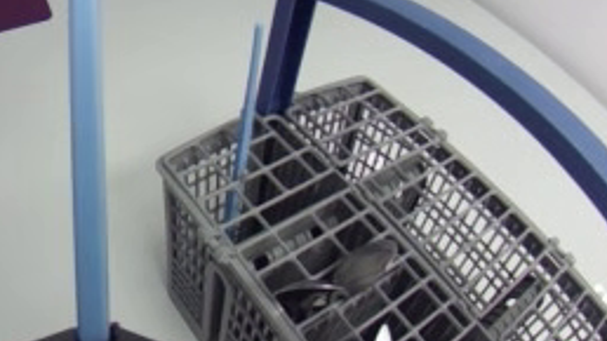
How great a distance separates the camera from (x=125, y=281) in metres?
0.333

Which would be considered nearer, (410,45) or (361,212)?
(361,212)

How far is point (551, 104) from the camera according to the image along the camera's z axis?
0.163 m

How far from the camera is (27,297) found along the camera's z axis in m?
0.308

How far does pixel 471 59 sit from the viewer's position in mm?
171

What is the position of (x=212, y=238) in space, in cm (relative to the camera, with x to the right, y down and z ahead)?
(-3.8, 2.9, 22.6)

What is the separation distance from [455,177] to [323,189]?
3.25 inches

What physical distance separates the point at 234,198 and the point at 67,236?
16.9cm

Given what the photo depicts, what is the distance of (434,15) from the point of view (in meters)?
0.190

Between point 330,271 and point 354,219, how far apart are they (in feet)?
0.099

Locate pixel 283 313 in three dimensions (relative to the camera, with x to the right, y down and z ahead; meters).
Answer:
(-0.006, 0.055, 0.205)

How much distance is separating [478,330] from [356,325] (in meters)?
0.055

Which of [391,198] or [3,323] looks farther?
[3,323]

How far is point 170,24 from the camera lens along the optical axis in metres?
0.565

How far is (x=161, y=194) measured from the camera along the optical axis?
0.392 m

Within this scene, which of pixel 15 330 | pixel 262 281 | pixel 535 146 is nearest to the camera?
pixel 262 281

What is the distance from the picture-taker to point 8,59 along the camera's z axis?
1.600 feet
